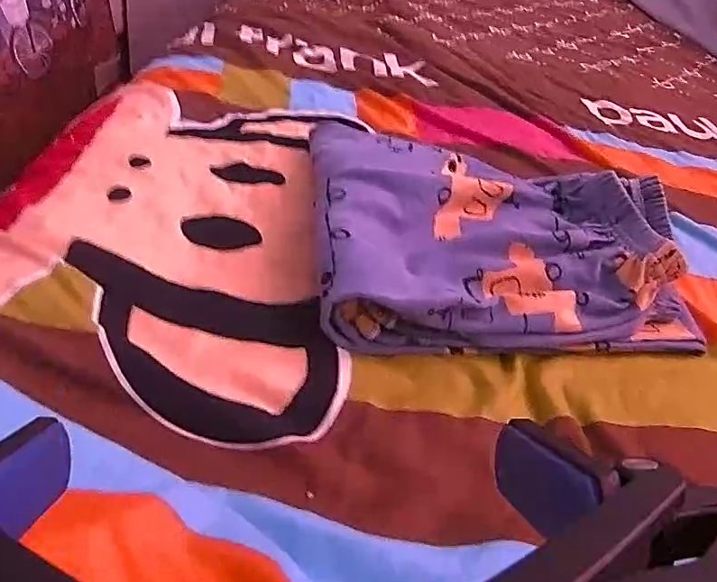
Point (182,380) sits 27.0 centimetres from the camera.
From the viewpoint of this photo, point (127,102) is 48.7 centimetres away.
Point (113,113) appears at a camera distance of 46.5 centimetres.
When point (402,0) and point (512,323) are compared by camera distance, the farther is point (402,0).
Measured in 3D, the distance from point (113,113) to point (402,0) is 58.9 centimetres.
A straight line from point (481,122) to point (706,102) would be 38.8 centimetres long.
